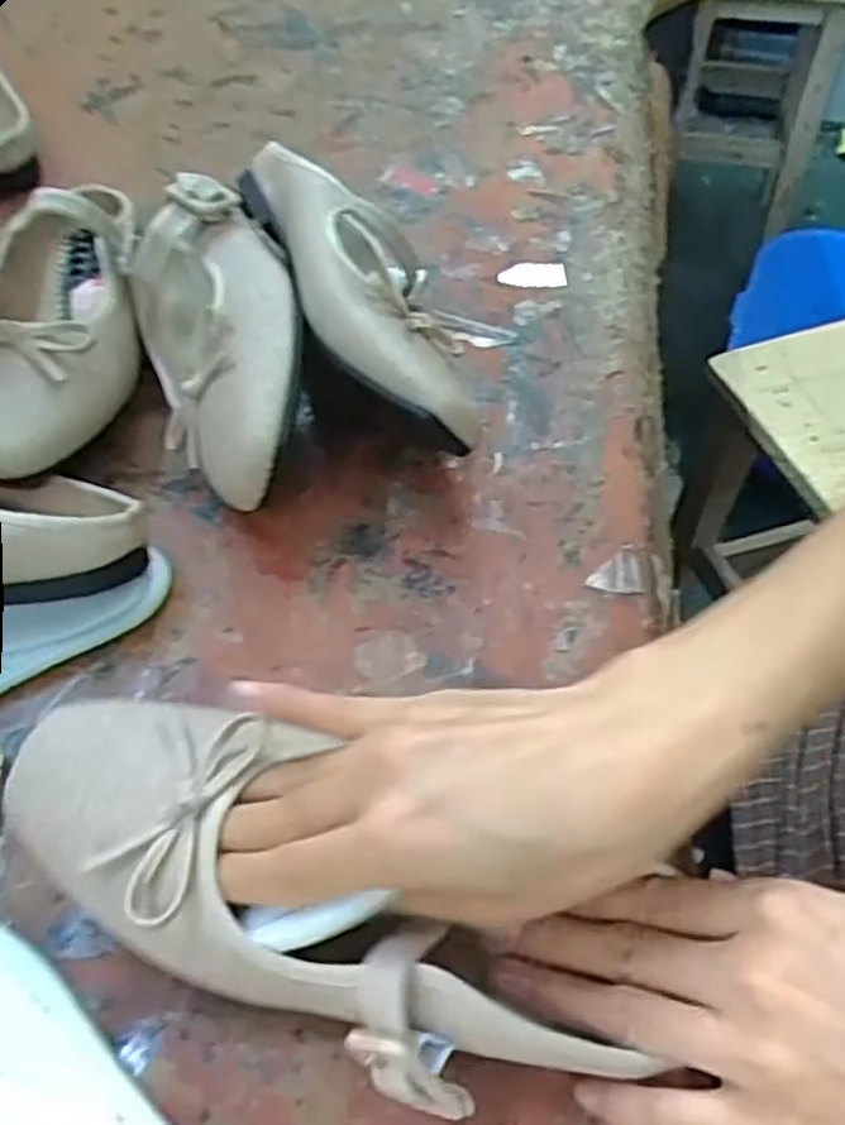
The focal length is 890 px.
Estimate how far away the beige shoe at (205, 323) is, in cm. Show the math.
Edges: (181, 173), (258, 508)
Real span parallel to the image plane ~ 17.4 cm
Apparent span = sqrt((258 - 181)**2 + (508 - 173)**2) = 344 px
Distance = focal length * real span / apparent span = 890 * 17.4 / 344 = 45.0 cm
